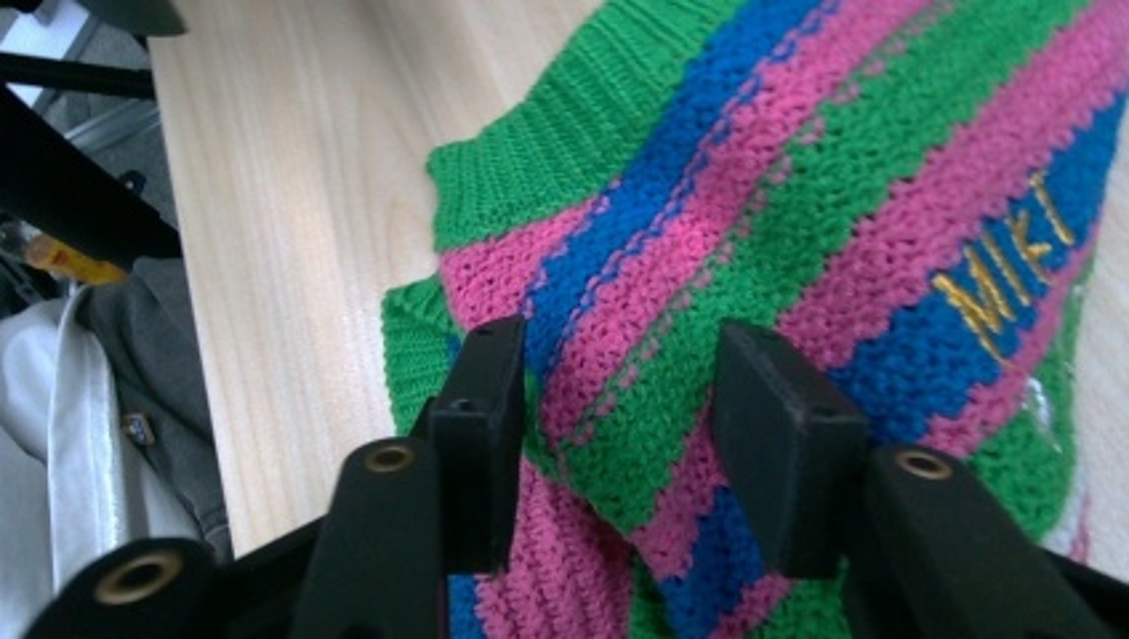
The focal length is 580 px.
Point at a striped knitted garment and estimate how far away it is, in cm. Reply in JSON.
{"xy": [813, 166], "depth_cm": 10.3}
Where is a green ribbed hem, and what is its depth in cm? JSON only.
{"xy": [539, 161], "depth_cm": 12.9}
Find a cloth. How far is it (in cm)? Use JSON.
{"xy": [89, 499], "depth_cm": 22.9}
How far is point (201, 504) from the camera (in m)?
0.248
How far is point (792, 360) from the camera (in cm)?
7.9
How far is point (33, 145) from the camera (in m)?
0.337
